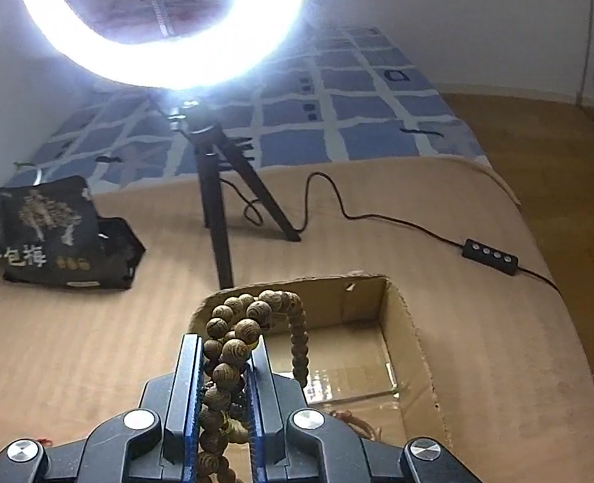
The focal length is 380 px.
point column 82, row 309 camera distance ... 39.0 cm
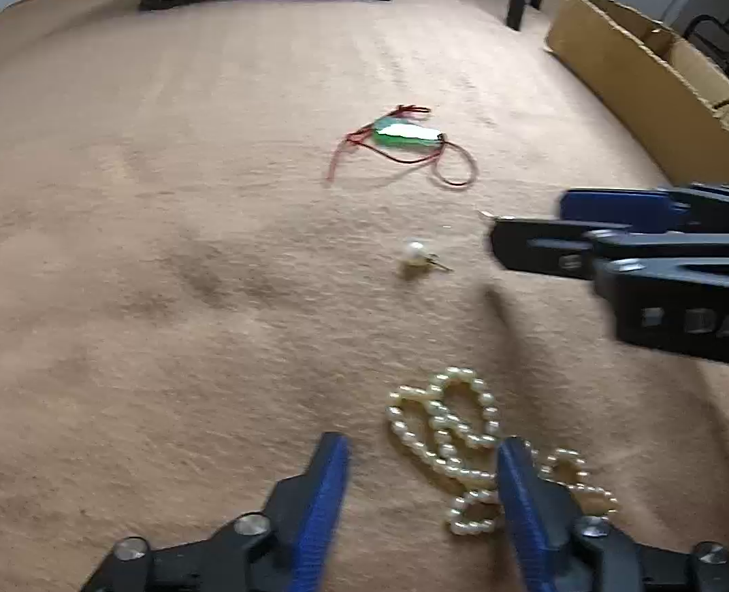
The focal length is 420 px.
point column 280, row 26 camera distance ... 25.1 cm
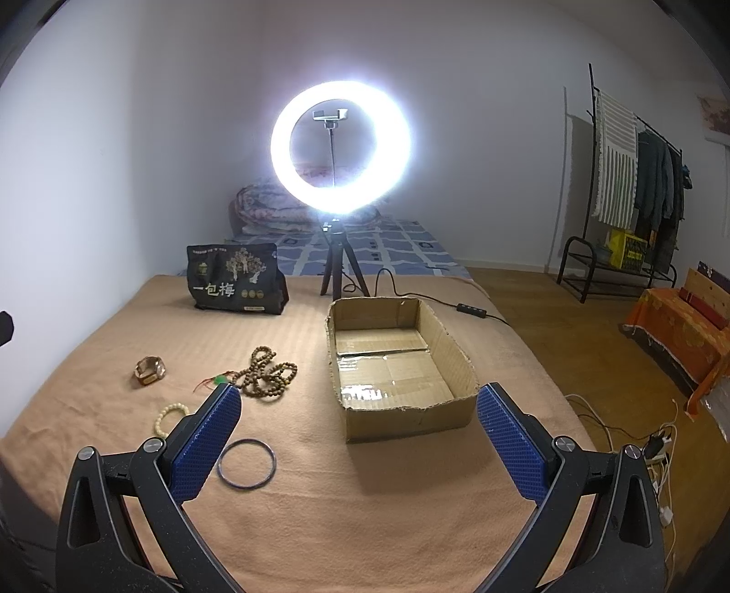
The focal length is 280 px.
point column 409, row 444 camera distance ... 30.0 cm
